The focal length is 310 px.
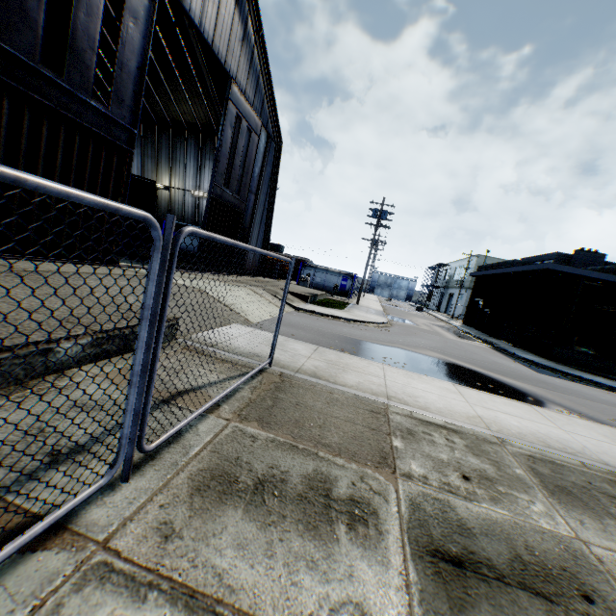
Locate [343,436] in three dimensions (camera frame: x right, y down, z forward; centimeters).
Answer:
(47, 172, 413)

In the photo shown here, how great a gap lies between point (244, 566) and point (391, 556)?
116cm

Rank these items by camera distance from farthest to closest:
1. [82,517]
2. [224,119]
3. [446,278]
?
[446,278] > [224,119] > [82,517]

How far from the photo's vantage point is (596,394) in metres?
12.7

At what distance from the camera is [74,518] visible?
2158 mm

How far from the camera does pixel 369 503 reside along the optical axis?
9.77 feet

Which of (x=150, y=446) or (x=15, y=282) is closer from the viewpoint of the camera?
(x=150, y=446)

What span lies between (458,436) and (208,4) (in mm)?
19052

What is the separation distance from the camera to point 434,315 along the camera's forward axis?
42750 mm

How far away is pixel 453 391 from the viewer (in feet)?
24.6

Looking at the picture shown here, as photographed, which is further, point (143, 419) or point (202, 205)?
point (202, 205)

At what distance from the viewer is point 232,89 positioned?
16625mm

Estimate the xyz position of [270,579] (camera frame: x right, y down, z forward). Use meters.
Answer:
(-0.25, 1.81, 2.05)

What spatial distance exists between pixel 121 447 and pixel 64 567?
732 mm

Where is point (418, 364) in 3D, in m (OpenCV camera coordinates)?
(3.75, 1.92, 10.49)

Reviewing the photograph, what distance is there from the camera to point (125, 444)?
7.95ft

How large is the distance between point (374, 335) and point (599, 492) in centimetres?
1036

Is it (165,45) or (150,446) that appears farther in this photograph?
(165,45)

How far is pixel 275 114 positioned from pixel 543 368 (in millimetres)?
23682

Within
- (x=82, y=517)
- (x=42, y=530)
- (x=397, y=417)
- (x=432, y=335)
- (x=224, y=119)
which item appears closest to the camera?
(x=42, y=530)

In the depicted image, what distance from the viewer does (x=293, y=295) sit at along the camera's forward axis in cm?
1986

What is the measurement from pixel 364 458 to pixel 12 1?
1245cm

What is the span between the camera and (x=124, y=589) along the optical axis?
1804mm
